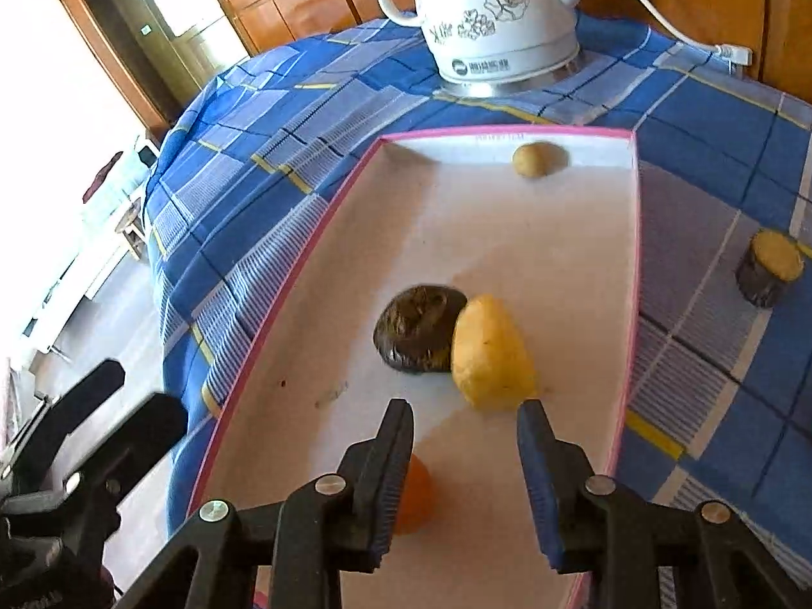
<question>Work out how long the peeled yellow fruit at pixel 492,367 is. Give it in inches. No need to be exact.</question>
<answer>about 2 in</answer>
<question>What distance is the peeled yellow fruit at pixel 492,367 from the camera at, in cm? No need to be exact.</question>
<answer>about 15 cm</answer>
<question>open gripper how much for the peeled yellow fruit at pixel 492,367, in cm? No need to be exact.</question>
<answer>about 3 cm</answer>
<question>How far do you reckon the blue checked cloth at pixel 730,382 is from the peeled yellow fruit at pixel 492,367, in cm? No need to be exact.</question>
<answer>about 12 cm</answer>
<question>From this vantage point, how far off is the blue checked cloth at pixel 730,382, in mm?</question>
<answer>about 153 mm</answer>
